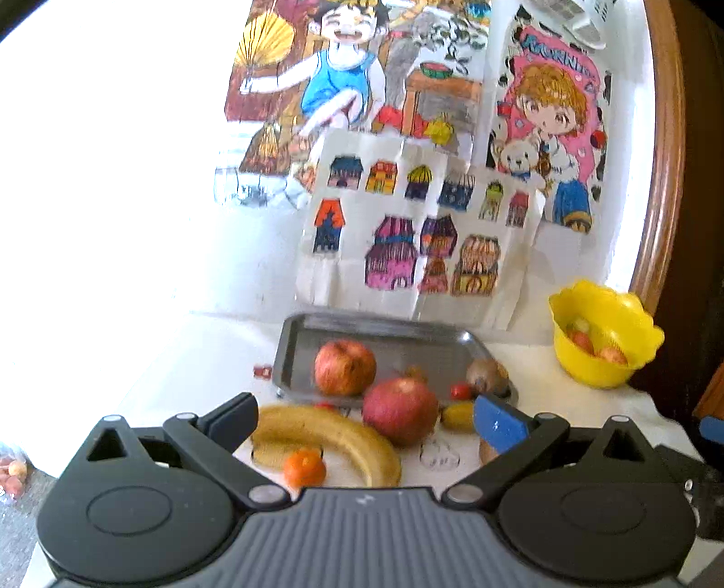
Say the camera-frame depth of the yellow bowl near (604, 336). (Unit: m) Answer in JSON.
{"value_m": 0.527}
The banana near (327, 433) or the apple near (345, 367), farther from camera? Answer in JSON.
{"value": "apple"}
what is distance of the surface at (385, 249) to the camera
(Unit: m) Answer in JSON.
{"value_m": 0.500}
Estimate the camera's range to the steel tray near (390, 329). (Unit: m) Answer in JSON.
{"value_m": 0.526}
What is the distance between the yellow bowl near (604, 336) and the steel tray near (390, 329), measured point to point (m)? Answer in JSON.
{"value_m": 0.428}
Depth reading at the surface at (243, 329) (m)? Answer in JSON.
{"value_m": 0.477}
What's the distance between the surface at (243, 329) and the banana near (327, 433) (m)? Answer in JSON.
{"value_m": 0.264}
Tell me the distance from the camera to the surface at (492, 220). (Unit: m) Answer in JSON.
{"value_m": 0.506}
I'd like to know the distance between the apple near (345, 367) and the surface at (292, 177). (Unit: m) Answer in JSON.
{"value_m": 0.283}
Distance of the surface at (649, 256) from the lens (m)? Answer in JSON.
{"value_m": 0.450}
